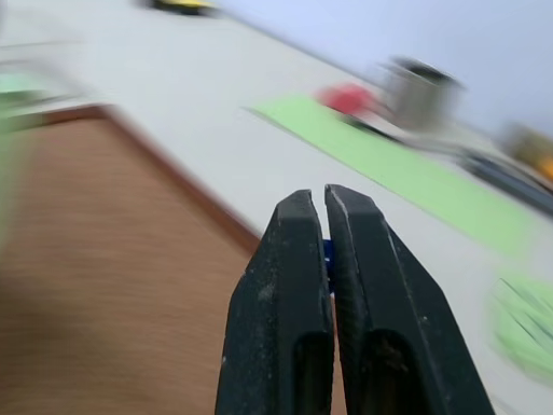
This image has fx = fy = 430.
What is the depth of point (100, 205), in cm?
26.8
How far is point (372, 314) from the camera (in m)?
0.061
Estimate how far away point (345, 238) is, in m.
0.076
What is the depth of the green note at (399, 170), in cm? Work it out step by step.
Real span ~ 29.8 cm
Edge pixels: (268, 103), (528, 237)
Span in the image = sqrt((528 - 268)**2 + (237 - 103)**2) = 292 px
Distance from the camera = focal length * real span / span in the image = 430 * 29.8 / 292 = 43.9 cm
